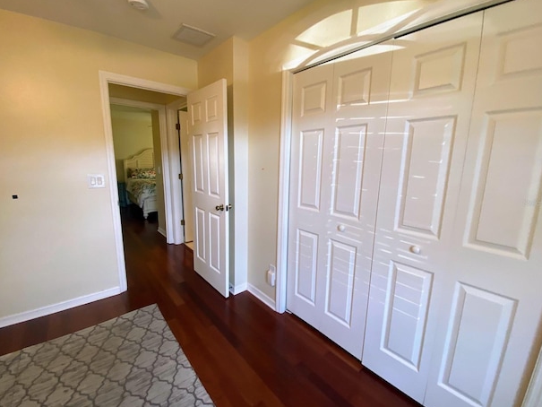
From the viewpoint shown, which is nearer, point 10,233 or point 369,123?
point 369,123

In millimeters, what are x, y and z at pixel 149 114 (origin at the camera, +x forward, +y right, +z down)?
(6111, -3188, -2331)

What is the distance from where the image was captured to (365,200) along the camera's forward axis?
1.40 metres

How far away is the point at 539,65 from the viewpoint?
2.81ft

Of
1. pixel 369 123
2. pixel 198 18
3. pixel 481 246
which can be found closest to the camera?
pixel 481 246

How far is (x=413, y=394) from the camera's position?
1.33 metres

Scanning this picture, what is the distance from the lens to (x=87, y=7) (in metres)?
1.63

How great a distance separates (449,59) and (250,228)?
72.6 inches

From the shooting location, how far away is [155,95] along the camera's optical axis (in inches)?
126

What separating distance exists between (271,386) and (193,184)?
6.51 feet

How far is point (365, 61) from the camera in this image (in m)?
1.33

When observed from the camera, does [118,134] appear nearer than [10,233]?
No

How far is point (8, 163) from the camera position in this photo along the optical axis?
177 centimetres

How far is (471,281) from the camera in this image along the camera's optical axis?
1.08 m

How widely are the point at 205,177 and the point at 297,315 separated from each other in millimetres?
1543

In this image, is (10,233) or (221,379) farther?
(10,233)

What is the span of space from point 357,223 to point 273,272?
947 millimetres

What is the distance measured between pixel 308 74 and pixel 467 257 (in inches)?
56.1

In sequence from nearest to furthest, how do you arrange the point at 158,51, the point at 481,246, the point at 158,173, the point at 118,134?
the point at 481,246 < the point at 158,51 < the point at 158,173 < the point at 118,134

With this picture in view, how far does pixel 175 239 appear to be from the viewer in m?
3.66

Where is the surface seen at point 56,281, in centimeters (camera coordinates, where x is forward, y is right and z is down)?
(205, -187, 69)

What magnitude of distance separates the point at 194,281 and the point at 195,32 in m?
2.40

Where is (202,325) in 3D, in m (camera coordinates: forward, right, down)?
(1.94, -0.57, 1.01)
